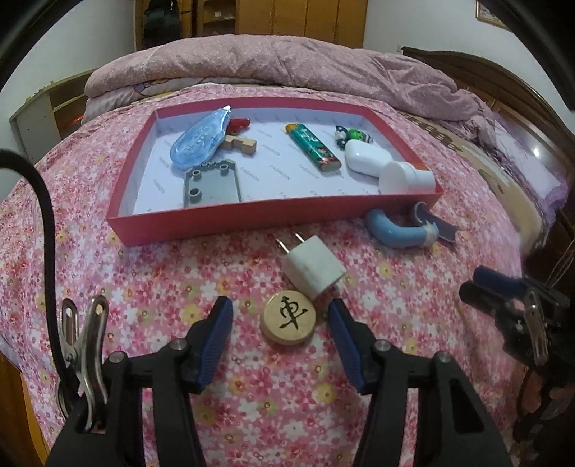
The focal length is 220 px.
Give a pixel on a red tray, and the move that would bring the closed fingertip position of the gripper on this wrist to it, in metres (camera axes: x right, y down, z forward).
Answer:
(230, 225), offset (-0.031, -0.048, 0.009)

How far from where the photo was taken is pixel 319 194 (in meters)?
0.179

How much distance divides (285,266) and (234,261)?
0.034 m

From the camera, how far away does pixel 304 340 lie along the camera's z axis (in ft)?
0.364

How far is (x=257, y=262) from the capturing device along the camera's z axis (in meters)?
0.141

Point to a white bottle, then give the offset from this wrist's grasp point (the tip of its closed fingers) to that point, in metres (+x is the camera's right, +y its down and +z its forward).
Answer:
(403, 176), offset (0.104, -0.092, 0.025)

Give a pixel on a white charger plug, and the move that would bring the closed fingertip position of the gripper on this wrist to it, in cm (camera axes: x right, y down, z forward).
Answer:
(314, 271), offset (2.0, -2.1, -1.4)

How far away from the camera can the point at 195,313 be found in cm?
12.0

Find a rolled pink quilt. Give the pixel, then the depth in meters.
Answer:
[273, 65], 0.525 meters

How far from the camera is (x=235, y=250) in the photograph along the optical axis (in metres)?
0.143

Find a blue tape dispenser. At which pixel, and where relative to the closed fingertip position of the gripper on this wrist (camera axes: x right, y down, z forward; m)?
(199, 138), offset (-0.071, -0.132, 0.045)

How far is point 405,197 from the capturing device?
0.151 metres

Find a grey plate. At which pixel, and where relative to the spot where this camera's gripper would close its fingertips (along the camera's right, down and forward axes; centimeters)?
(212, 183), offset (-5.2, -8.4, 3.4)

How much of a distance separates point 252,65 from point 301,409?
0.779 m

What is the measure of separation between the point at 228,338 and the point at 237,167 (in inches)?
5.53

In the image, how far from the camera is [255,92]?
0.393 meters

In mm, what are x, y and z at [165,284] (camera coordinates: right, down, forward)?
(-72, 25, 126)

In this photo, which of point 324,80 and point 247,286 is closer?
point 247,286

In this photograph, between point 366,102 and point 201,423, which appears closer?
point 201,423

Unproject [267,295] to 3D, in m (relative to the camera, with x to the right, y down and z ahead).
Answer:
(-0.006, 0.030, 0.130)

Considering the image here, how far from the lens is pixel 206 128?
0.588ft

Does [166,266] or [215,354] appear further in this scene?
[166,266]

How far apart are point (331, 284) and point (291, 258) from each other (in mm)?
26
